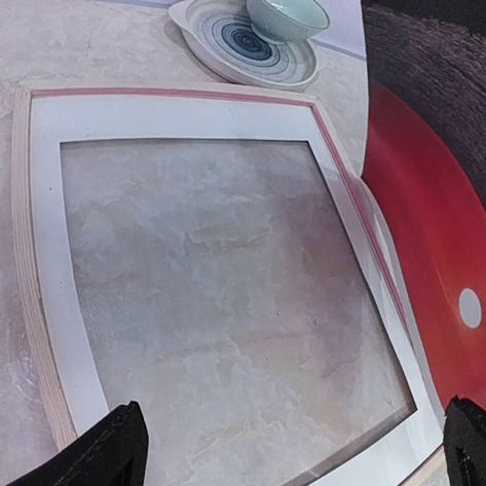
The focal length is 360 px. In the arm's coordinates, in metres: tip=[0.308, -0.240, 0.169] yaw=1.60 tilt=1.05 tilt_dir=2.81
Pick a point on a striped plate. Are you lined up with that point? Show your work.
Striped plate: pixel (227, 45)
Where the gripper would land if it went straight down: (168, 421)
Offset right in the image ≈ 0.002 m
Offset up in the image ≈ 0.392 m
Image right, in the arm's axes = (cos(yaw), sin(yaw)) = (cos(1.60), sin(1.60)) = (-0.029, 1.000)
Image up, in the arm's axes = (-sin(yaw), cos(yaw)) = (-1.000, -0.029)
Move = offset right * image right + offset up * image up = 0.002 * (-0.029, 1.000) + 0.392 * (-1.000, -0.029) = (-0.392, -0.009) m
Goal = tip + move = (0.308, -0.240) + (-0.392, -0.009) = (-0.084, -0.249) m
Distance to move = sqrt((-0.392)^2 + (-0.009)^2) = 0.392 m
Lined up (within 0.02 m)? 0.392 >= 0.02, so no
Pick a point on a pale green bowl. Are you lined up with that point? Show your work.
Pale green bowl: pixel (288, 14)
Where the gripper would land if it went straight down: (168, 421)
Offset right in the image ≈ 0.049 m
Offset up in the image ≈ 0.414 m
Image right, in the arm's axes = (cos(yaw), sin(yaw)) = (cos(1.60), sin(1.60)) = (-0.029, 1.000)
Image up, in the arm's axes = (-sin(yaw), cos(yaw)) = (-1.000, -0.029)
Move = offset right * image right + offset up * image up = 0.049 * (-0.029, 1.000) + 0.414 * (-1.000, -0.029) = (-0.415, 0.037) m
Goal = tip + move = (0.308, -0.240) + (-0.415, 0.037) = (-0.107, -0.203) m
Distance to move = sqrt((-0.415)^2 + 0.037^2) = 0.417 m
Lined up (within 0.02 m)? 0.417 >= 0.02, so no
